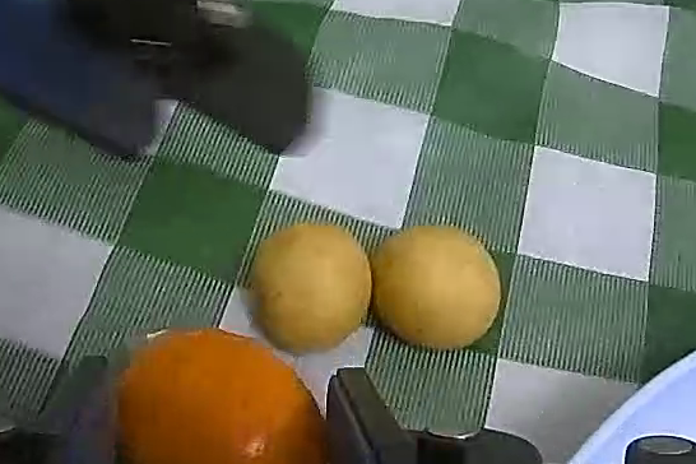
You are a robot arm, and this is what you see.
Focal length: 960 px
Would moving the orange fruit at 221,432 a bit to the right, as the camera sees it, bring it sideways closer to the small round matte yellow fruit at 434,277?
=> Yes.
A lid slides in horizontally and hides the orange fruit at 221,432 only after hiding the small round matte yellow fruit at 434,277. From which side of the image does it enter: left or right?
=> Right.
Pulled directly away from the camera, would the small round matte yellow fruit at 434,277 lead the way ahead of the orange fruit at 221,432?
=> Yes.
